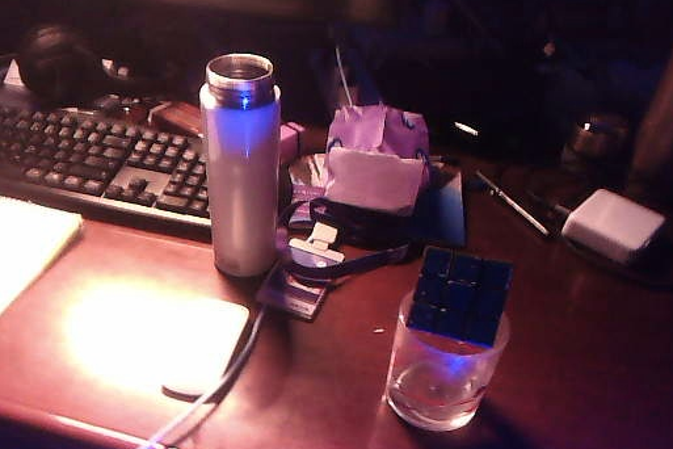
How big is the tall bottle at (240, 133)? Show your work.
Actual size ~ 20.4 cm
Edges: (240, 54), (240, 276)
Apparent size = 276 - 54 = 222 px
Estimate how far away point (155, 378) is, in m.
0.502
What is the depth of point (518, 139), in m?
0.802
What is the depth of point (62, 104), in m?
0.785
